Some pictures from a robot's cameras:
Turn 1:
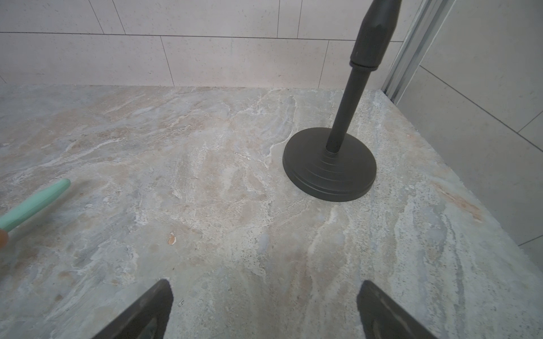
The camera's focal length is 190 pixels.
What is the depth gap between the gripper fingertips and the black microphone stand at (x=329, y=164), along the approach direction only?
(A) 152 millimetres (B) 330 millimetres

(A) 152 millimetres

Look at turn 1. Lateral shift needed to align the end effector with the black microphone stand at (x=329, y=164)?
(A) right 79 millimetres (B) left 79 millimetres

(A) right 79 millimetres

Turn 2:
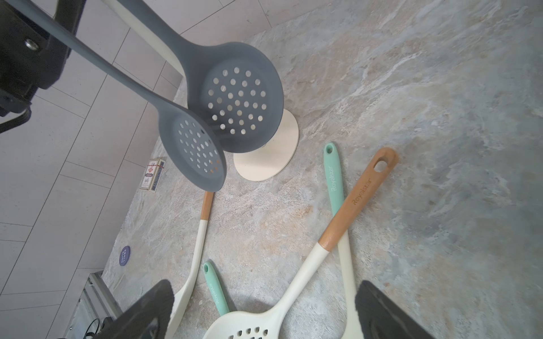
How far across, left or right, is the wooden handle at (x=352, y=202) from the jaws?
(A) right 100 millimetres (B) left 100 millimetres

(A) right 100 millimetres

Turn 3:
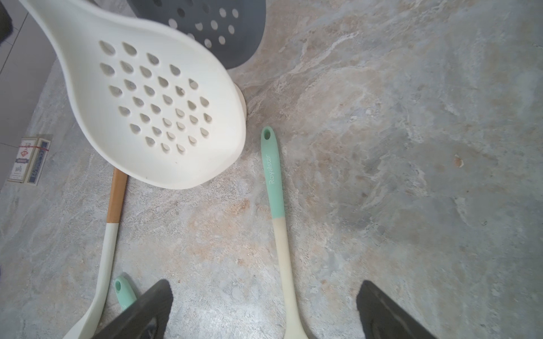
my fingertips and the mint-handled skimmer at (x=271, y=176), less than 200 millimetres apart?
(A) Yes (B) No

(A) Yes

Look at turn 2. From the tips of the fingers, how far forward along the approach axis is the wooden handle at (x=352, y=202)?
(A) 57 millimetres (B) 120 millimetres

(B) 120 millimetres

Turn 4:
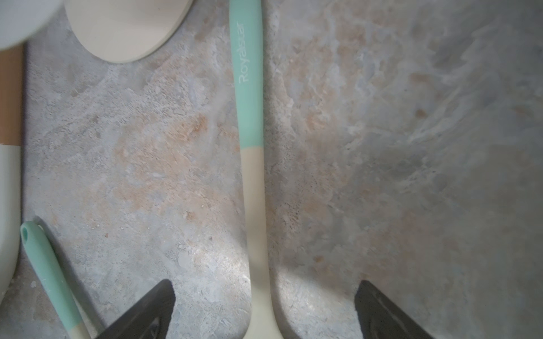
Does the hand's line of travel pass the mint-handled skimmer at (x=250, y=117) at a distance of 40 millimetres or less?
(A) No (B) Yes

(A) No

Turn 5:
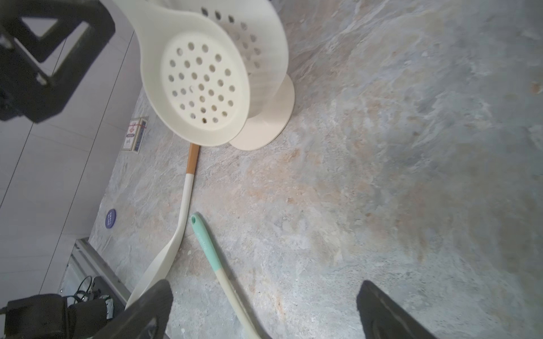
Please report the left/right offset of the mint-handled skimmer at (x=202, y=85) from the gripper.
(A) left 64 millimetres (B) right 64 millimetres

(A) left 64 millimetres

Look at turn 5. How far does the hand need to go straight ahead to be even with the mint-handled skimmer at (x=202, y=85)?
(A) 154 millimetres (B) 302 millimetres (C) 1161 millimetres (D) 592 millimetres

(A) 154 millimetres

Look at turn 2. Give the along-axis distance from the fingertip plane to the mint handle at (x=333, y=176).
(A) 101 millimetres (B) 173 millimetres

(B) 173 millimetres

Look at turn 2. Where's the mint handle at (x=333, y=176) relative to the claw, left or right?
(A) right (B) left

(A) right

